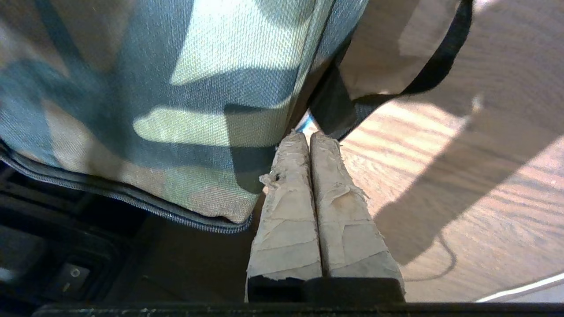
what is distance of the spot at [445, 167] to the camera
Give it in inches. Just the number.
13.7
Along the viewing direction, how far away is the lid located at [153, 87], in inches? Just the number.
4.4
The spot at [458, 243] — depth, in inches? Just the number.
18.0
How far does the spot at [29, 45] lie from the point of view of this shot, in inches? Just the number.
4.6
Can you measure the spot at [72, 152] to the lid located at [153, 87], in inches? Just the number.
3.5
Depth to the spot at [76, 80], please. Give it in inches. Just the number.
4.9
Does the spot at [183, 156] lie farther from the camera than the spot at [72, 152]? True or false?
false
